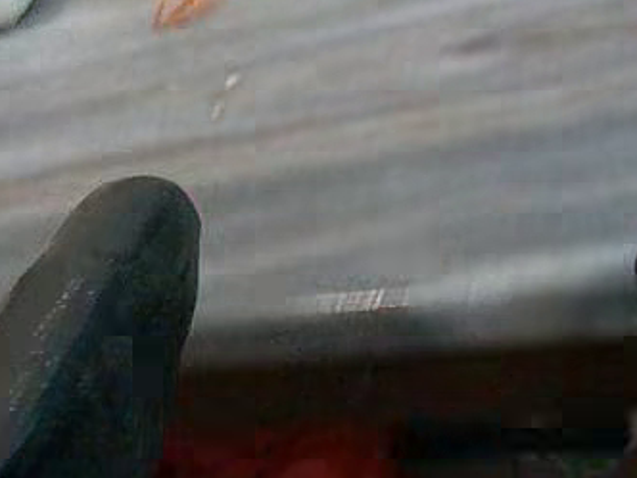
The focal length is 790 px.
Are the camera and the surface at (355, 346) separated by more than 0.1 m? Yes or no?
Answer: Yes
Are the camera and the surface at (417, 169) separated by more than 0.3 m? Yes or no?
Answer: No
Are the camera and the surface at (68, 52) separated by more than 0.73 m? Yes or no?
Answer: No
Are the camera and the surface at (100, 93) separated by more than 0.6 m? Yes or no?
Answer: No
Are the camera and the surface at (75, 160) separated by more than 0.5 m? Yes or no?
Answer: No
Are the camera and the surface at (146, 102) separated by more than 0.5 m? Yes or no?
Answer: No
